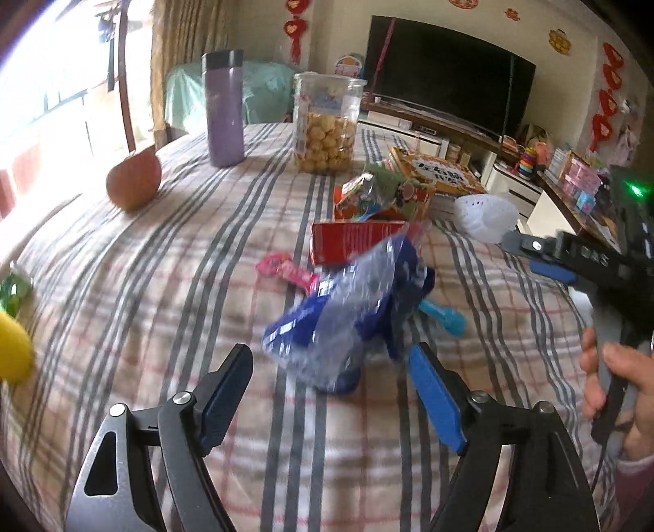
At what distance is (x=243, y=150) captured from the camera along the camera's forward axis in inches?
14.91

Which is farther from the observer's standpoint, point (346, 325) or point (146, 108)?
point (146, 108)

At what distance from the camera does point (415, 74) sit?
123.4cm

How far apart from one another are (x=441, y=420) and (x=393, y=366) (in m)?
0.108

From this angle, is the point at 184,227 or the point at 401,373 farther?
the point at 184,227

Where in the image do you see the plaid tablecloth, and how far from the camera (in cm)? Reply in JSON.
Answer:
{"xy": [164, 287], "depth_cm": 20.4}

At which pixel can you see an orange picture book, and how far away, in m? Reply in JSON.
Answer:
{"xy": [444, 174], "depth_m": 0.363}

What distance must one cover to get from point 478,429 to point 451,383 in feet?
0.081

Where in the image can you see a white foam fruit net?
[487,217]

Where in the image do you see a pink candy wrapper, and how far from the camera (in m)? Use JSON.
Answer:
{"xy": [286, 272], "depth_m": 0.214}

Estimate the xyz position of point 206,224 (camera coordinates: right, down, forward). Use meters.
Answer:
(-0.150, -0.068, 0.273)

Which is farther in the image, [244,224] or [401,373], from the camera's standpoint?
[244,224]

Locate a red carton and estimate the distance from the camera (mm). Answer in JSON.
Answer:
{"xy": [352, 242], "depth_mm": 207}

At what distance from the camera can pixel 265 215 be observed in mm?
293

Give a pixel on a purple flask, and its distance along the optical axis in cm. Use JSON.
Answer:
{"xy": [225, 109], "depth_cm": 30.1}

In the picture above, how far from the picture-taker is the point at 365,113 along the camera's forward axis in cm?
151.6

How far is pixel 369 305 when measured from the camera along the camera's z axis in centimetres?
13.7

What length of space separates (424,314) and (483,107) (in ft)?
5.919

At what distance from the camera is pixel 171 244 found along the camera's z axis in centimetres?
24.2

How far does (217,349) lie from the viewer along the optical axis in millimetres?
176

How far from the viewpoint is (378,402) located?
0.162 m

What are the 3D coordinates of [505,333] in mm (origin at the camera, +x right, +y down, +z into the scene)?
(175, 52, 204)

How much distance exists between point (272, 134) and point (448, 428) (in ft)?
2.127
